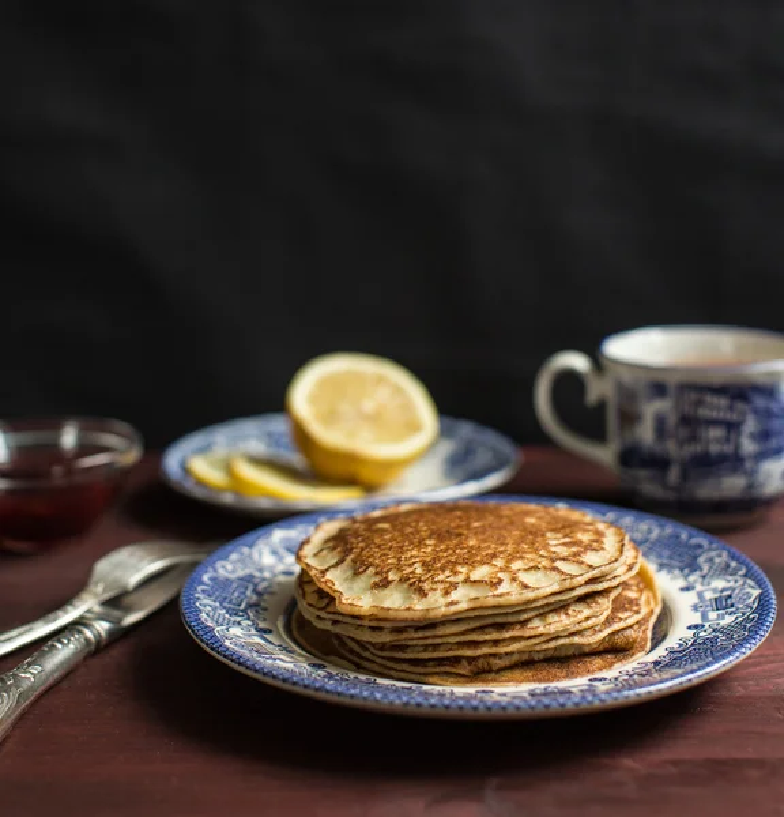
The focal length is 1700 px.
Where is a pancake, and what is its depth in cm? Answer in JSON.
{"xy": [485, 678], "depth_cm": 57.1}
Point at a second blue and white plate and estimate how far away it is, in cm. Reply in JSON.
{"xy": [675, 659], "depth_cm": 57.6}
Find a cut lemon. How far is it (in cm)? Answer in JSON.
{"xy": [360, 417], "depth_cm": 88.4}
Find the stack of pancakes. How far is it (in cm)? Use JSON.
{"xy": [474, 594], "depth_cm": 57.6}
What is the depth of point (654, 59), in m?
1.018
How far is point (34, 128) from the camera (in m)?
1.037
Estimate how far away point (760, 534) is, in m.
0.773
